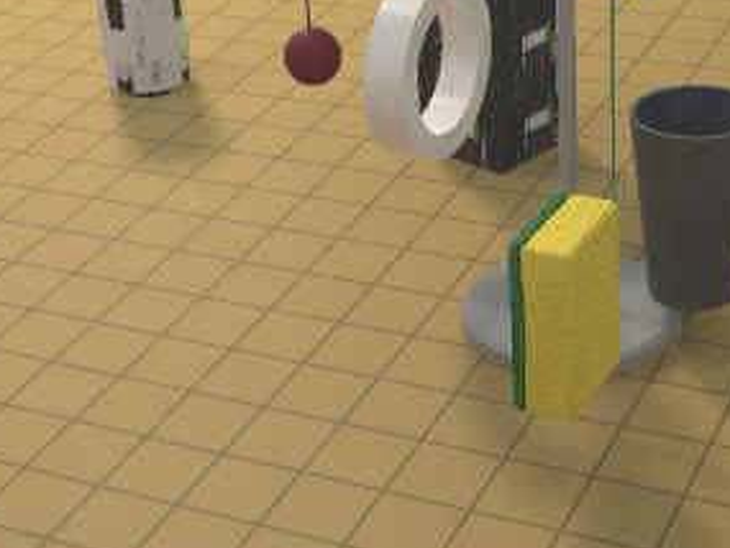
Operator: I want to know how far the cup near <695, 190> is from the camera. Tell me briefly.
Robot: It's roughly 89.6 centimeters from the lens.
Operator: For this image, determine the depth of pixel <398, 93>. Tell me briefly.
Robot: It's 95.7 centimeters away.
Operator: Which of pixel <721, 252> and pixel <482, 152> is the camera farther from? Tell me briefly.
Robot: Pixel <482, 152>, by depth.
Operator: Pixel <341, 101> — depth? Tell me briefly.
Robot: It's 127.8 centimeters away.
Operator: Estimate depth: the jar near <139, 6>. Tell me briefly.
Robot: I'd estimate 126.9 centimeters.
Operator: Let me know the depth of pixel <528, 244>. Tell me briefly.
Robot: Roughly 79.9 centimeters from the viewpoint.
